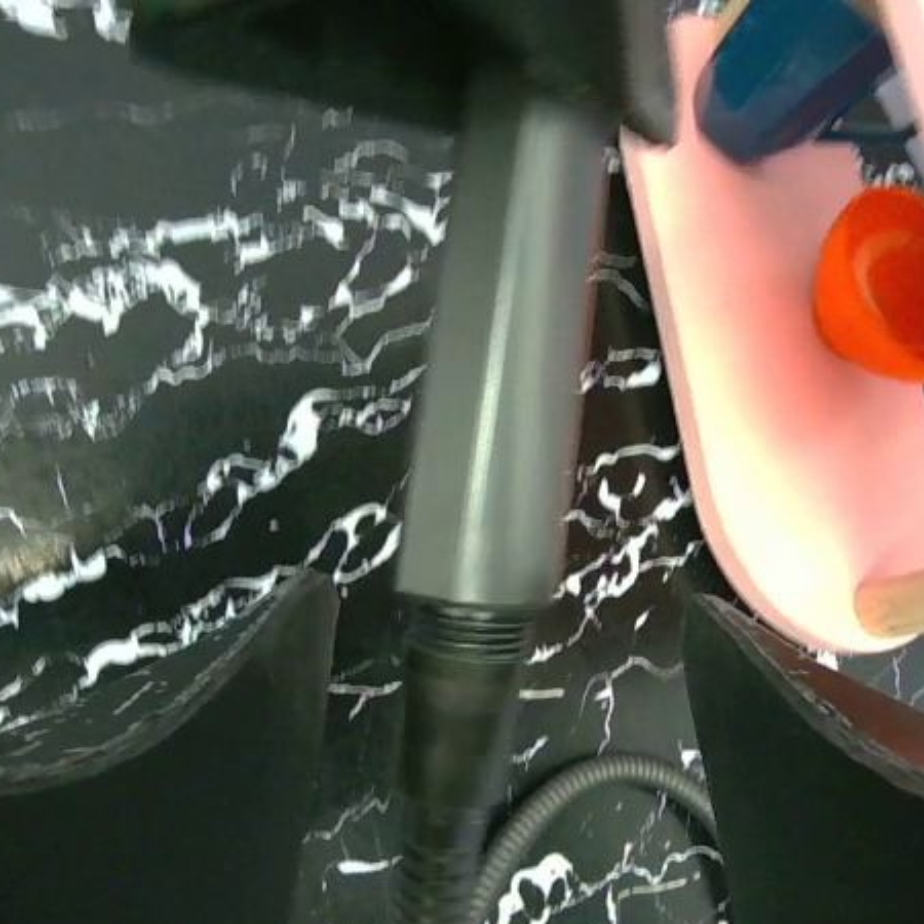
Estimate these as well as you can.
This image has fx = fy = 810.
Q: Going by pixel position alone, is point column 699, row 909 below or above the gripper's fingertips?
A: below
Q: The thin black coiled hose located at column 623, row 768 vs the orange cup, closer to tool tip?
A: the thin black coiled hose
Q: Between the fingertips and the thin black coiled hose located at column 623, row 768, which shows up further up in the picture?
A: the fingertips
